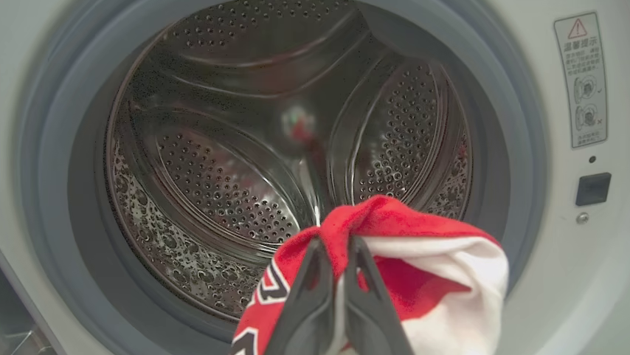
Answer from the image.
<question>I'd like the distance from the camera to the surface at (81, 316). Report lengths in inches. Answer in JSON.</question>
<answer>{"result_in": 9.2}</answer>
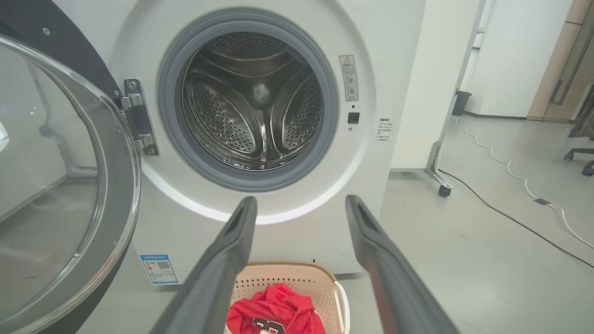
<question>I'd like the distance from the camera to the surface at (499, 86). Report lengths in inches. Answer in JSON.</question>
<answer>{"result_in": 100.0}</answer>
